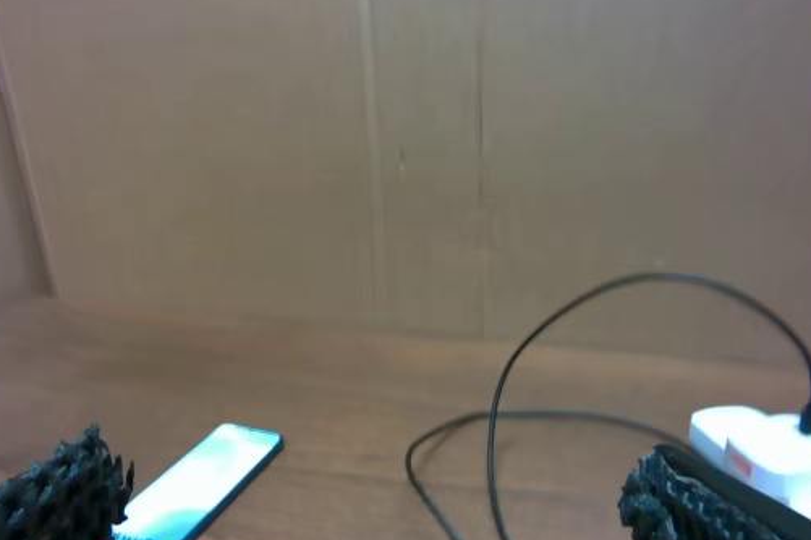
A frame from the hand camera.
1. fingers to the phone at pixel (183, 500) how far
39.0 cm
